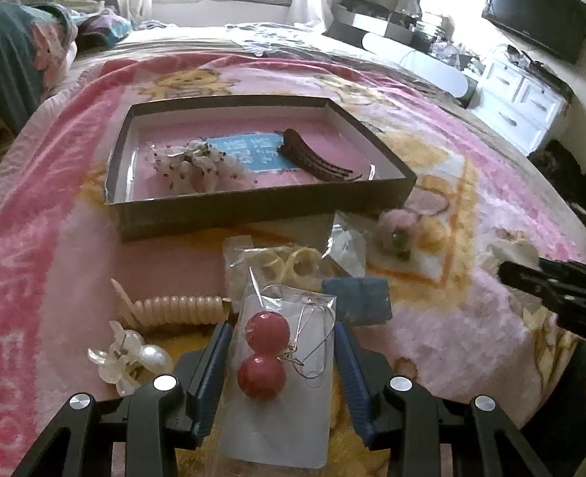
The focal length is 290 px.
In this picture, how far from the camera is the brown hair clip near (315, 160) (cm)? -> Close to 32.7 cm.
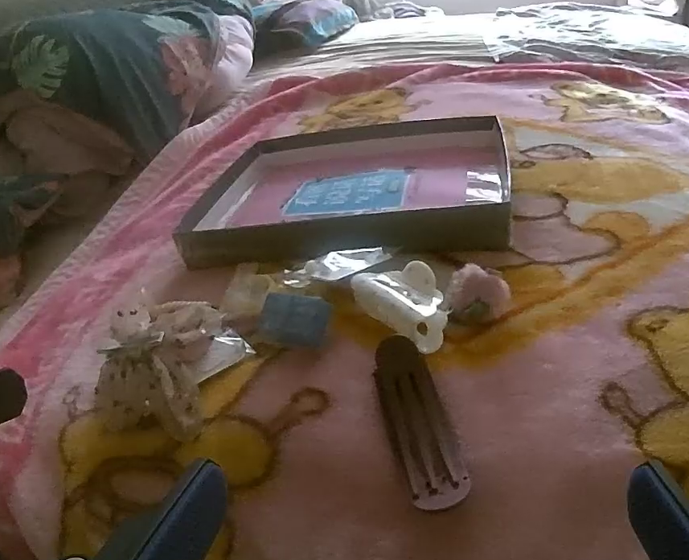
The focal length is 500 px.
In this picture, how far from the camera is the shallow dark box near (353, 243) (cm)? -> Close to 40.0 cm.
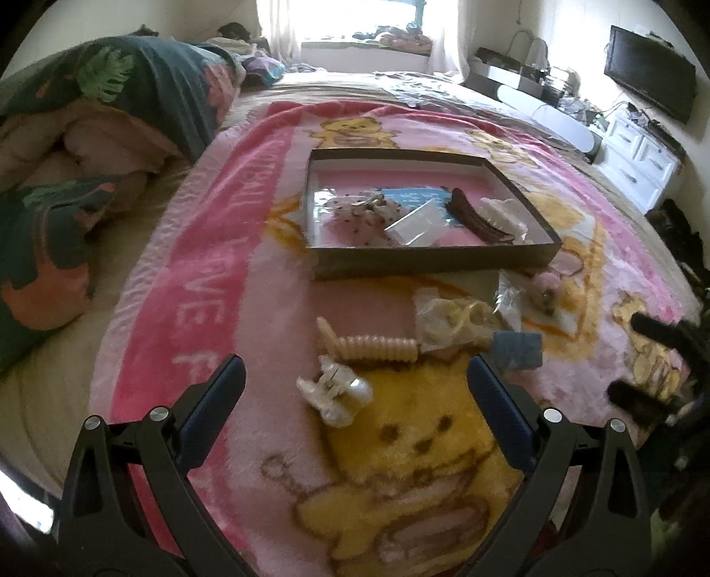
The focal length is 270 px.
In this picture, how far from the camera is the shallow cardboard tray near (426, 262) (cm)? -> Close to 25.1 cm.
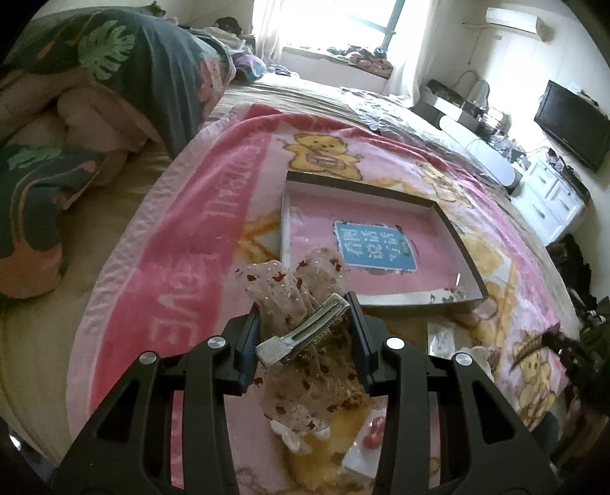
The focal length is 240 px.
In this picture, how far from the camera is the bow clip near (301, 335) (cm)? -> Close to 9.6 cm.
